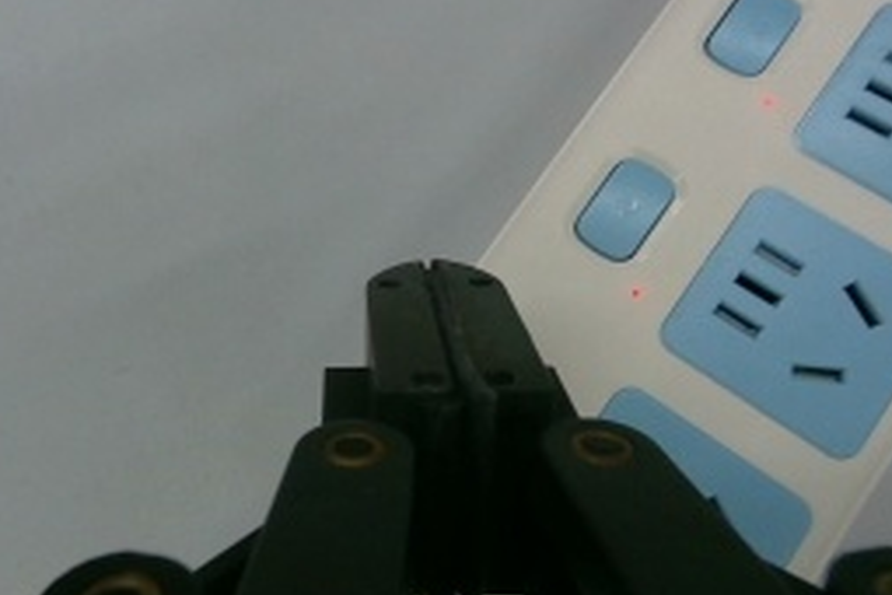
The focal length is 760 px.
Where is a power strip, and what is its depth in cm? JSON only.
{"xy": [757, 250], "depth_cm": 12.6}
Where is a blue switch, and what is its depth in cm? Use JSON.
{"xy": [760, 19], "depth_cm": 13.7}
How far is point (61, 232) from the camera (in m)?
0.181
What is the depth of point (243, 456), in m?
0.160
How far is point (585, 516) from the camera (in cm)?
6.3
